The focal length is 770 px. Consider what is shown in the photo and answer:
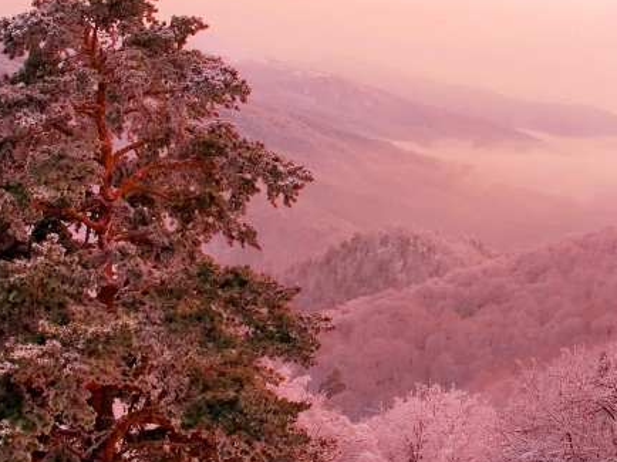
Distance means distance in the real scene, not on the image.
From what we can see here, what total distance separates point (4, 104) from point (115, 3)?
2.99 metres

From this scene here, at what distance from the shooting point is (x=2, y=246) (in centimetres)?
1466

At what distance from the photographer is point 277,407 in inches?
592

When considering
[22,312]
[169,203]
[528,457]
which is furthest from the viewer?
[528,457]

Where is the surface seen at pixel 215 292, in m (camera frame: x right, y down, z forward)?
(-1.69, 1.20, 15.57)

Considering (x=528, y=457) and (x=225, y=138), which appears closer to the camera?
(x=225, y=138)

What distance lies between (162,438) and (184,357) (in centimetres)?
279

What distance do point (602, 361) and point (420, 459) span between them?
907cm

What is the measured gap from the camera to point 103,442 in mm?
16234

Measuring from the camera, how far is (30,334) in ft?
44.3

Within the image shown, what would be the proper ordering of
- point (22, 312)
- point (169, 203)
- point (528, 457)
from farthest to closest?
point (528, 457), point (169, 203), point (22, 312)

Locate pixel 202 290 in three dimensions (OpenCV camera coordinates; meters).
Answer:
(-1.93, 1.17, 15.57)

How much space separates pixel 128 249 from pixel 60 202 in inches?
56.2

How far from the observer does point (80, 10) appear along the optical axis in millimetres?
15684

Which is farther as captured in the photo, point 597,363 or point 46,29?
point 597,363

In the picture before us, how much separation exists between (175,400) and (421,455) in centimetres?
1869

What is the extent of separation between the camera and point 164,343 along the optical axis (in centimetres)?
1456

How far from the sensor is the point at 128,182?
52.4 ft

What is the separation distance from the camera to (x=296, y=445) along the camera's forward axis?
589 inches

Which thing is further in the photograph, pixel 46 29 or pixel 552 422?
pixel 552 422

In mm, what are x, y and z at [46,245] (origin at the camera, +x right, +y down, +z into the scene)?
(-4147, 259, 13840)

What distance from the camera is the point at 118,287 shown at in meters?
15.5

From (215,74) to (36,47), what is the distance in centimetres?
320
